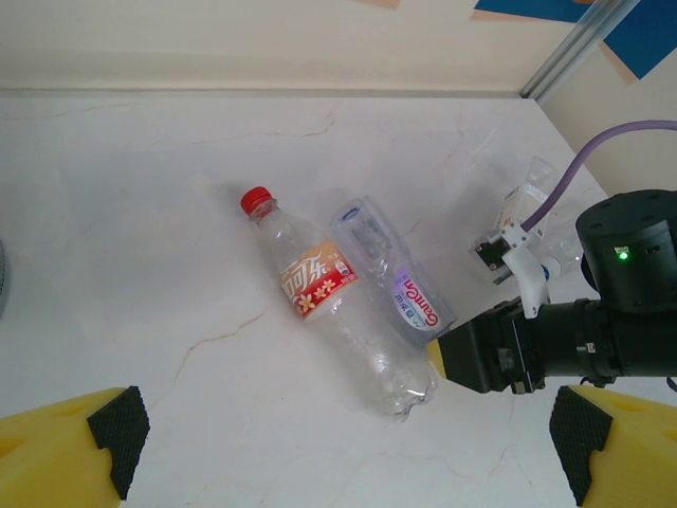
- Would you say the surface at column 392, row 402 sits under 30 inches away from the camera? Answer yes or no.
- Yes
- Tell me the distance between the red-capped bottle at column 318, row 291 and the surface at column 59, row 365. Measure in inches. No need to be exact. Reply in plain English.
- As the crow flies, the red-capped bottle at column 318, row 291 to the surface at column 59, row 365 is 8 inches.
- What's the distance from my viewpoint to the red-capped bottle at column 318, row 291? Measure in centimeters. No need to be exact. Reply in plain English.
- The red-capped bottle at column 318, row 291 sits 35 centimeters from the camera.
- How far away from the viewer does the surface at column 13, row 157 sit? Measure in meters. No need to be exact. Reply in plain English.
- The surface at column 13, row 157 appears at a camera distance of 0.37 meters.
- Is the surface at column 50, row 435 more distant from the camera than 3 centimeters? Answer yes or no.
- Yes
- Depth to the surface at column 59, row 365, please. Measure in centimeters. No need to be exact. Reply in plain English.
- Along the camera's viewing axis, the surface at column 59, row 365 is 30 centimeters out.
